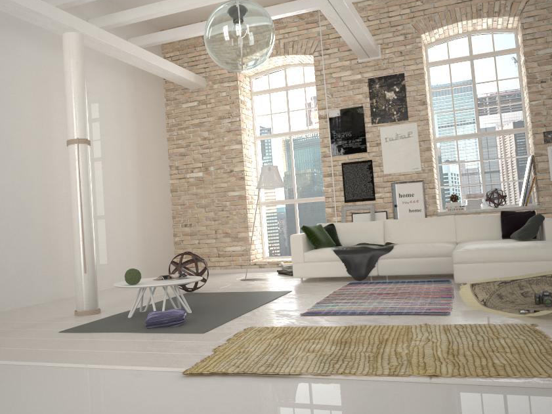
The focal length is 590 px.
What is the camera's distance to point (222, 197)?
10.8 meters

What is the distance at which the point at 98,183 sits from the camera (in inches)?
351

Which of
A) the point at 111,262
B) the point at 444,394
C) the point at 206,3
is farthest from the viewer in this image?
the point at 111,262

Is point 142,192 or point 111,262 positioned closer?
point 111,262

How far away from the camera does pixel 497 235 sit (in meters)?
8.04

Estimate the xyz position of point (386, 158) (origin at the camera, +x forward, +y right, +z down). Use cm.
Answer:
(984, 181, -80)

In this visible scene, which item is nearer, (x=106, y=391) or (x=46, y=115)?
(x=106, y=391)

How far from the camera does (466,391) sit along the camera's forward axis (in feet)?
9.71

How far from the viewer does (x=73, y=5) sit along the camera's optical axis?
25.9 ft

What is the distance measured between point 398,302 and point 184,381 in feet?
9.80

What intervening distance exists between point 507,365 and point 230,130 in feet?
26.4

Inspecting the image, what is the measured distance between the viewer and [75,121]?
6.18m

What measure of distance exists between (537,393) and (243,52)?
2571 mm

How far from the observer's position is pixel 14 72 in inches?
288

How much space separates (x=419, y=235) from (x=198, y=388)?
5722 millimetres

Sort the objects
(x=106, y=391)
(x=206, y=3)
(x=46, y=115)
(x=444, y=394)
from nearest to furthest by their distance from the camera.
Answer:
(x=444, y=394) → (x=106, y=391) → (x=46, y=115) → (x=206, y=3)

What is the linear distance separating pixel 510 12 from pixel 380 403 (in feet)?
26.8

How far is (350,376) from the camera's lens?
323cm

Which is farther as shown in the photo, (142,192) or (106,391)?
(142,192)

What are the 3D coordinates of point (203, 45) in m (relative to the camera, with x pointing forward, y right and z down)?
(10.94, -1.38, -3.07)

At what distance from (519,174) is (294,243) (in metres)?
4.19

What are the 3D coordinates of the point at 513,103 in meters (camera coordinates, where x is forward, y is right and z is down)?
(9.93, 3.84, -1.69)

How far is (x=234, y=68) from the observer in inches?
158
